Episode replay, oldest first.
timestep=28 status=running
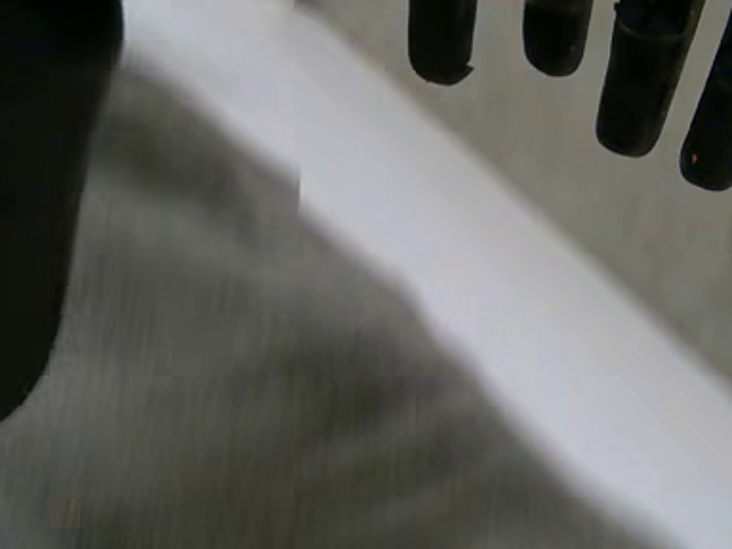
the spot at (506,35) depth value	76.0 centimetres
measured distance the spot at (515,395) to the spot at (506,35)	44.6 centimetres
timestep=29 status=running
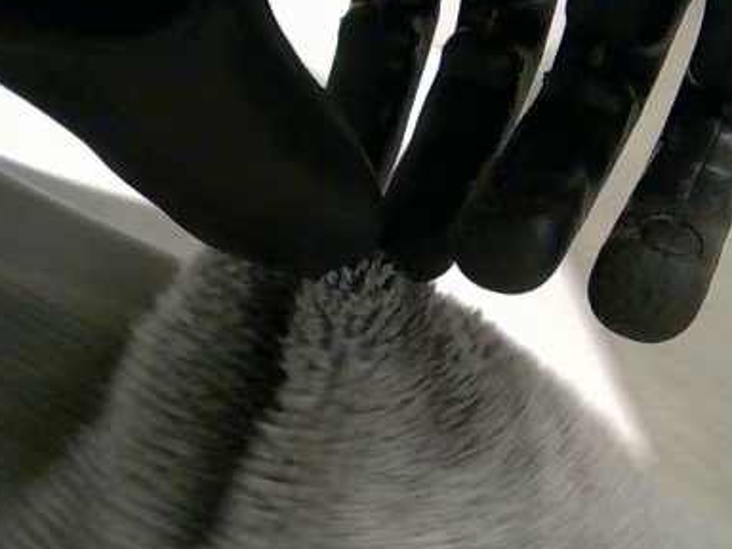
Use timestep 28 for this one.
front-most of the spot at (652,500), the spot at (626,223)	the spot at (652,500)
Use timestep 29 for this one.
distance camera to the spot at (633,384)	69.3 centimetres
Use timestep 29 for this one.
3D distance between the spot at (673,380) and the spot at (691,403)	2.8 centimetres
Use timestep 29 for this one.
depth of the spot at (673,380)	66.9 centimetres
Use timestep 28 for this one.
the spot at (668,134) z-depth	65.1 centimetres
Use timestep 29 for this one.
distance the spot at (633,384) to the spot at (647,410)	3.0 centimetres
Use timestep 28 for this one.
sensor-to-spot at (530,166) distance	74.0 centimetres
